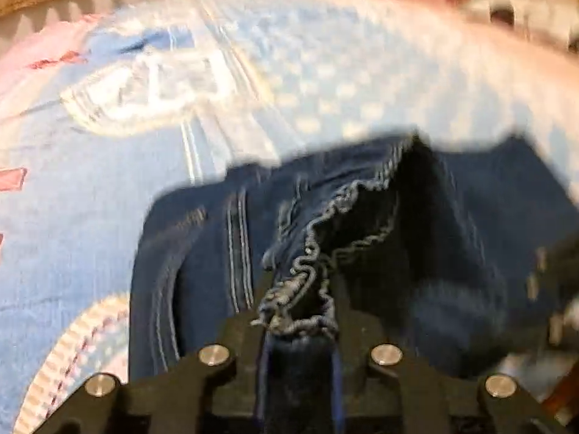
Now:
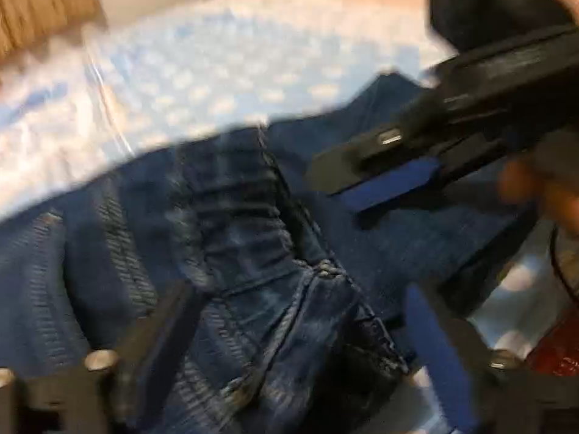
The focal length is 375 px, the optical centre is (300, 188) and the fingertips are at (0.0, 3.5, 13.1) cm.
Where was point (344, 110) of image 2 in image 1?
[486, 154]
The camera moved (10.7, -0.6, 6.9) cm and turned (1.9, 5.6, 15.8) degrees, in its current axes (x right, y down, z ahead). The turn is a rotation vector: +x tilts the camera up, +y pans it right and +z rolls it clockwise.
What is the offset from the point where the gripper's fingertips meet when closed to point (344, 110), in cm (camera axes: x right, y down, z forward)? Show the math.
Same point in image 1: (486, 154)
Lens distortion: too large to triangulate
Depth ≈ 32.4 cm
Right of the camera ≈ 3.9 cm
Down from the camera ≈ -7.0 cm
Offset = (right, down, depth) − fingertips = (3.9, -7.0, 32.4) − (0.0, 3.5, 13.1) = (3.9, -10.5, 19.3) cm
Between the fingers? no
